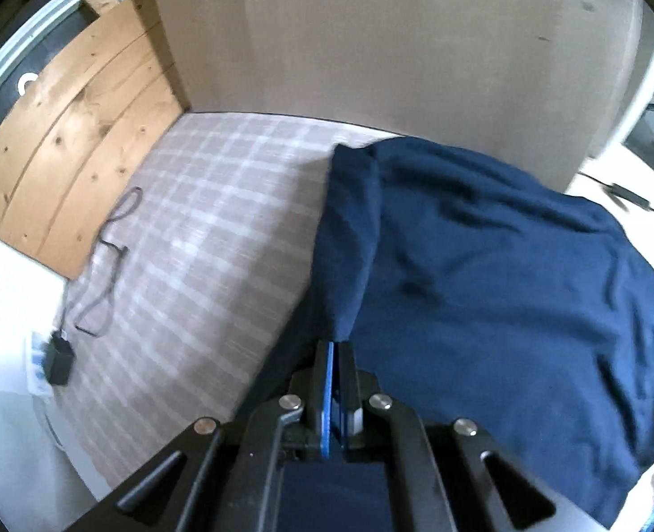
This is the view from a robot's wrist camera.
(1) point column 470, row 298 or point column 373, row 435 nearer to camera
Solution: point column 373, row 435
(2) What is the Euclidean distance between point column 174, row 384 and point column 470, row 298?
Solution: roughly 34.5 centimeters
(3) Tell me the distance from the camera to point column 465, row 277.
Solution: roughly 25.2 centimeters
(4) Can you see whether point column 174, row 384 or point column 397, row 358 is farther from the camera?
Solution: point column 174, row 384
(5) Estimate depth: point column 435, row 331.
Solution: roughly 24.1 centimeters
(6) Camera-to-point column 165, row 406 range?
Solution: roughly 27.0 centimeters
